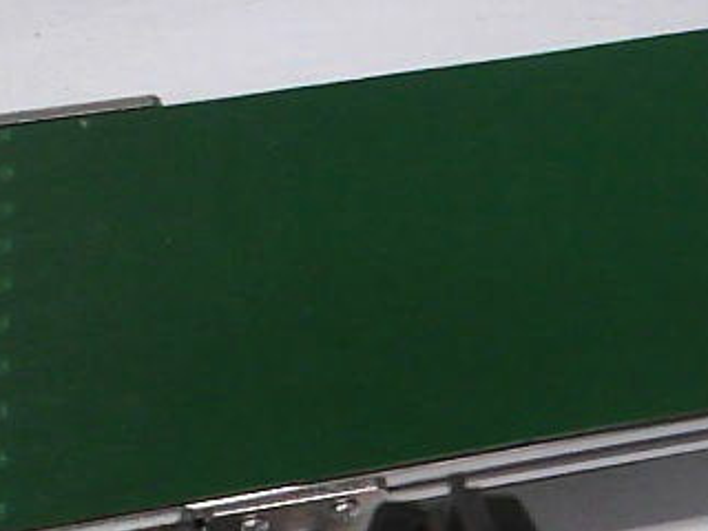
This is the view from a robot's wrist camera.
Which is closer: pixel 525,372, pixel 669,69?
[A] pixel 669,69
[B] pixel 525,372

[B]

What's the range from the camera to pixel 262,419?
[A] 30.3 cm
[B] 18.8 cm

[A]

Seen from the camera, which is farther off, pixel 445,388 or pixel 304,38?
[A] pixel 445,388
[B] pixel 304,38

[B]

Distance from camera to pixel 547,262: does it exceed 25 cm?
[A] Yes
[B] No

[A]

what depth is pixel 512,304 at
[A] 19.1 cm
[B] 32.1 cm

[B]

